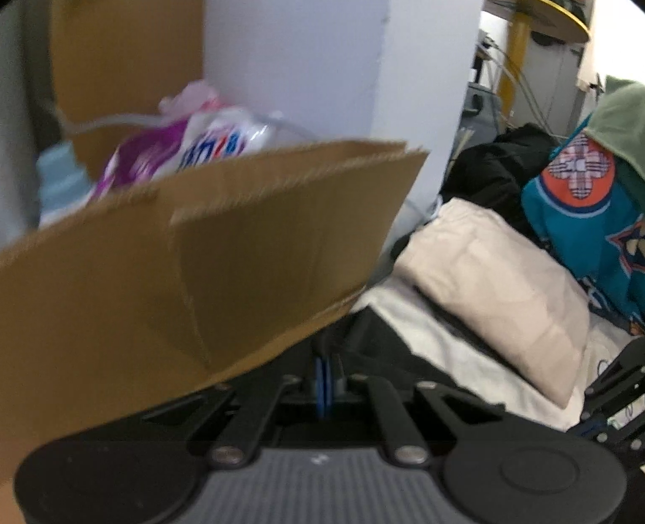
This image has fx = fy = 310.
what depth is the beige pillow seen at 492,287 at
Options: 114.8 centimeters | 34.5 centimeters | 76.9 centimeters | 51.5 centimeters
34.5 centimeters
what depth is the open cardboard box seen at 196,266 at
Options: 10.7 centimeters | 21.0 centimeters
21.0 centimeters
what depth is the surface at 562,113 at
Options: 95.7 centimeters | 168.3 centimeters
168.3 centimeters
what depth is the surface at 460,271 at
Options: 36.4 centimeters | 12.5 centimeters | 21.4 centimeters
36.4 centimeters
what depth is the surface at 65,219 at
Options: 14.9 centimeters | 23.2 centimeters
14.9 centimeters
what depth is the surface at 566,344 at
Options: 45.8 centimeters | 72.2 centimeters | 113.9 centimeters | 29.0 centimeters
29.0 centimeters
